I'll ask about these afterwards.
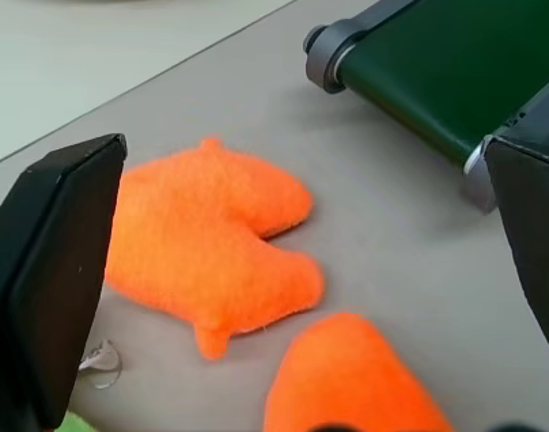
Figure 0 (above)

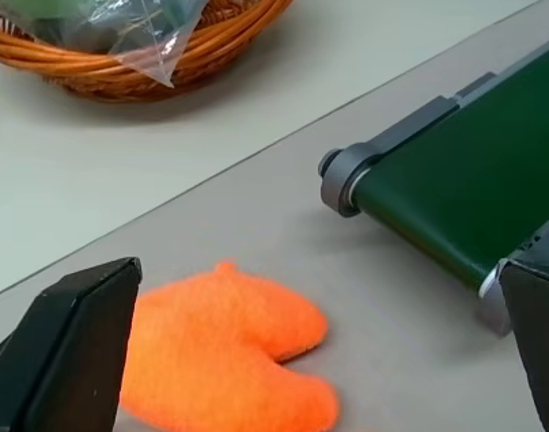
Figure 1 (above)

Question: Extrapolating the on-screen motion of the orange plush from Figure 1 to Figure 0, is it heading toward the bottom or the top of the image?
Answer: the top

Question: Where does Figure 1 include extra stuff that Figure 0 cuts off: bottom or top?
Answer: top

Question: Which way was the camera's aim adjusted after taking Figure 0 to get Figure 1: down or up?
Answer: up

